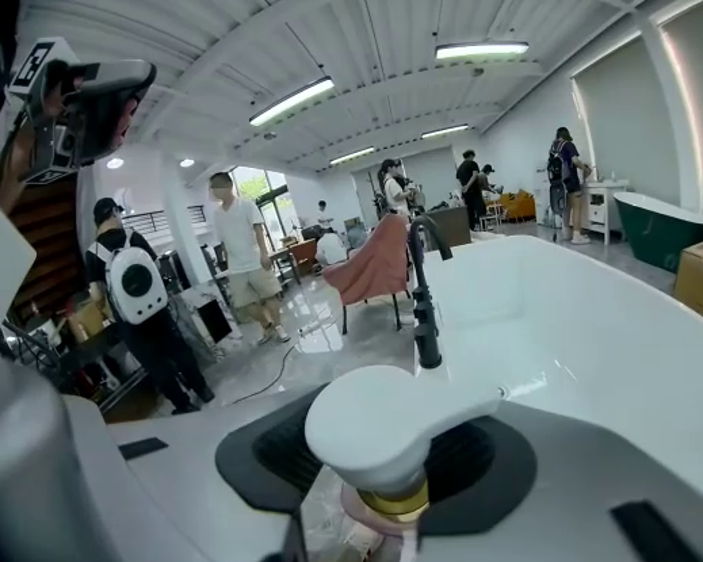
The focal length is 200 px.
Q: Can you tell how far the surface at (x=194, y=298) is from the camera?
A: Roughly 1.83 m.
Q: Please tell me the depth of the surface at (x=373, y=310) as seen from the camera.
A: Roughly 2.11 m.
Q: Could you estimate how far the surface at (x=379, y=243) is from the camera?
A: Roughly 1.38 m.
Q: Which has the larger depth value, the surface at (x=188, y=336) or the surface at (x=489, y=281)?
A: The surface at (x=188, y=336).
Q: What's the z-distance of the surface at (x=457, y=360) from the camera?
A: Roughly 0.97 m.
